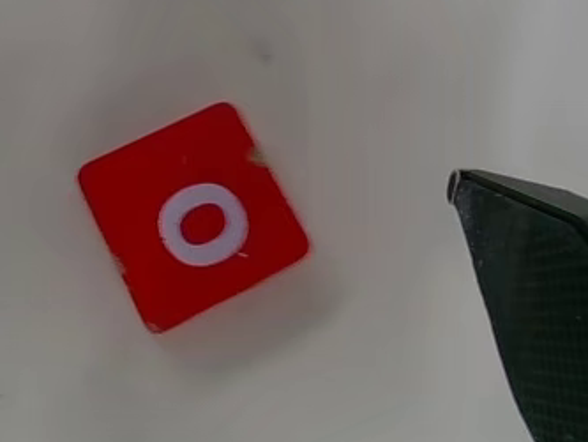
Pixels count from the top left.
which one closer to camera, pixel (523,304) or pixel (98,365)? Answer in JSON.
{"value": "pixel (523,304)"}
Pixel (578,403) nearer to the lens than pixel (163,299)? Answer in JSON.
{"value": true}
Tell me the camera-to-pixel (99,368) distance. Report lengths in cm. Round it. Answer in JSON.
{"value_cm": 14}
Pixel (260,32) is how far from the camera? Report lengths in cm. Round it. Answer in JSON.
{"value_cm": 17}
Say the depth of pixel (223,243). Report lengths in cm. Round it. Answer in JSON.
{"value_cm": 14}
